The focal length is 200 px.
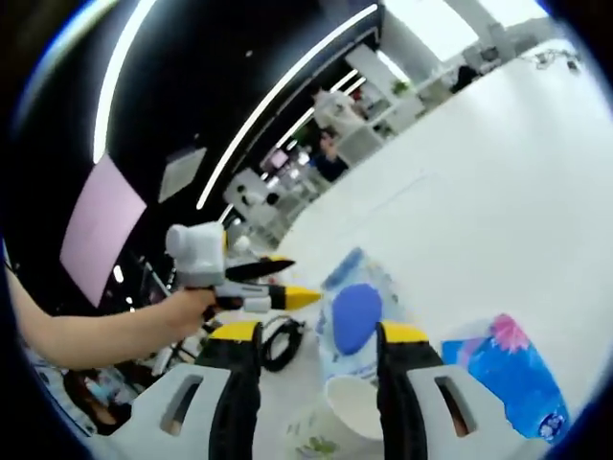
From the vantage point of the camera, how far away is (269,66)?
105.21 inches

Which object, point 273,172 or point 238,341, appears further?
point 273,172

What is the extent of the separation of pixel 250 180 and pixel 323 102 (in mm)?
3500

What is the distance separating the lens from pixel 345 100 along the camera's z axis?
7.141ft

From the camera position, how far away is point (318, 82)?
4.34m

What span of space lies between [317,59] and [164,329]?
5.33 meters

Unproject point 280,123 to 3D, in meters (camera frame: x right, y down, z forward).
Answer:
(-0.990, -3.004, 4.859)

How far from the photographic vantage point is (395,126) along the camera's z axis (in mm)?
2513

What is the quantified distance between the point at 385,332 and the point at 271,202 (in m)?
3.28

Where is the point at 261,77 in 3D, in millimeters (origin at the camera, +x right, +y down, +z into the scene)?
(-1010, -2894, 2823)

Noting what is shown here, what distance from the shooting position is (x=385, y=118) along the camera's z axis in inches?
97.98

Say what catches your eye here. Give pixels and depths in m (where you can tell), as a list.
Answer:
- cable (283, 341)
- blue packet (503, 375)
- bag (354, 311): 0.244 m
- paper cup (350, 408)

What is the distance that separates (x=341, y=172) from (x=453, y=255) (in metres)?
2.34

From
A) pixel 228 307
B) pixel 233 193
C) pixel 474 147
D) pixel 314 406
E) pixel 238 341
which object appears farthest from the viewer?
pixel 233 193

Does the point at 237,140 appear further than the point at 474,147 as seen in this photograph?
Yes

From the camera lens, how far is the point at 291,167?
367.9cm

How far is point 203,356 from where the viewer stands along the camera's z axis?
6.5 centimetres

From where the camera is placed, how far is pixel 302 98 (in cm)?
443.9
